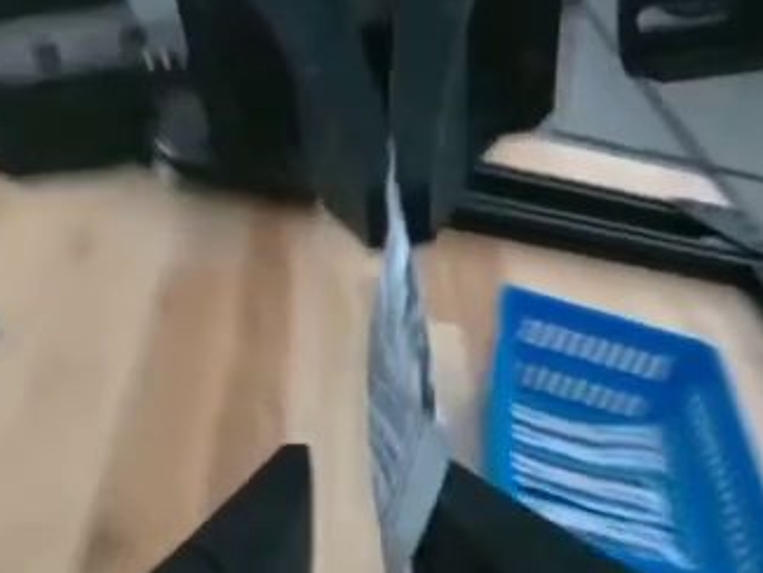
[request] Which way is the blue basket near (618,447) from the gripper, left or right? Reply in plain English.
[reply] I'd say right.
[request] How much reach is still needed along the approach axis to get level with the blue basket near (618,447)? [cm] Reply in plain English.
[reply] 24.5 centimetres in the pointing direction.
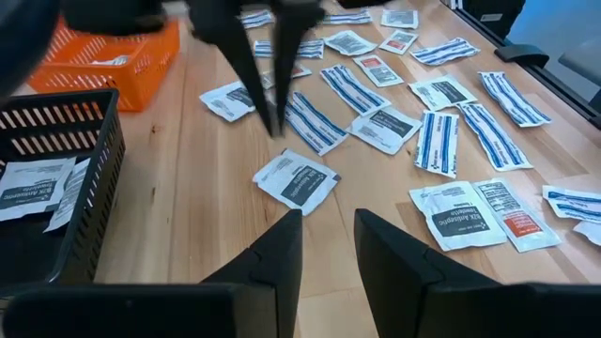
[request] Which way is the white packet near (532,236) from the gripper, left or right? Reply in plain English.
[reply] I'd say right.
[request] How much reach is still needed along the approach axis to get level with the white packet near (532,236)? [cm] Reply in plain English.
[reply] 9.2 centimetres in the pointing direction.
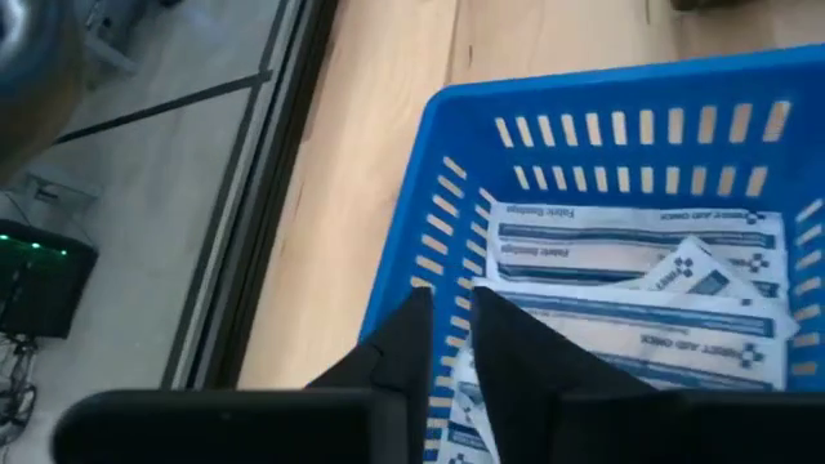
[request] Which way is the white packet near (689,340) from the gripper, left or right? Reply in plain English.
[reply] I'd say right.
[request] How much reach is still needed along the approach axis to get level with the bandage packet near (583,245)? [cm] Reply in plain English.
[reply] 3.7 centimetres in the pointing direction.
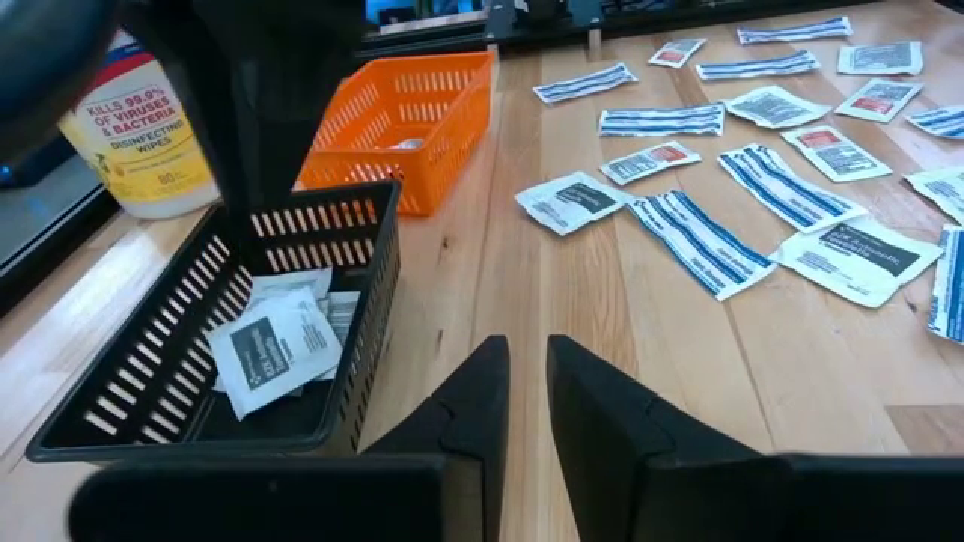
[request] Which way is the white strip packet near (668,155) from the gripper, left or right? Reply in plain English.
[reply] I'd say right.
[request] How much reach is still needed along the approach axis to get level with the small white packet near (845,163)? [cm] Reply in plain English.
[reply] 20.5 centimetres in the pointing direction.
